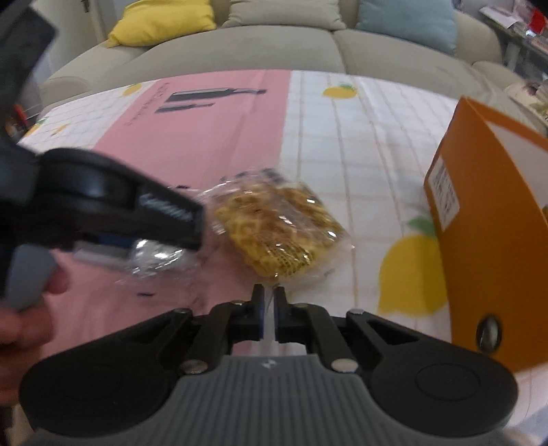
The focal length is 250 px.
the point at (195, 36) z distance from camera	0.66 m
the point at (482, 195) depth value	0.14 m
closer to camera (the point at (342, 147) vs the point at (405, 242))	the point at (405, 242)
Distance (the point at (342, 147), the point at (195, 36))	0.76 m
